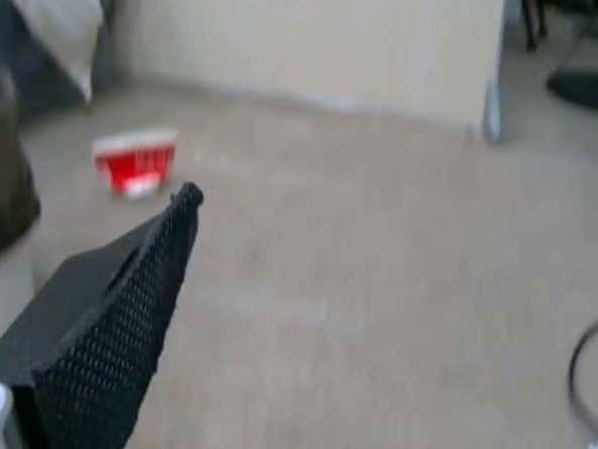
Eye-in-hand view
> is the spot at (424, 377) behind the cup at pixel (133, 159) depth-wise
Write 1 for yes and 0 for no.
0
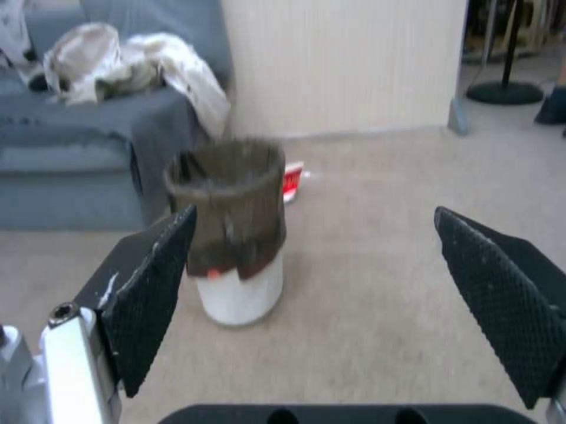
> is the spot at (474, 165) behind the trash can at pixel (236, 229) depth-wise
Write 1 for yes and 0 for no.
1
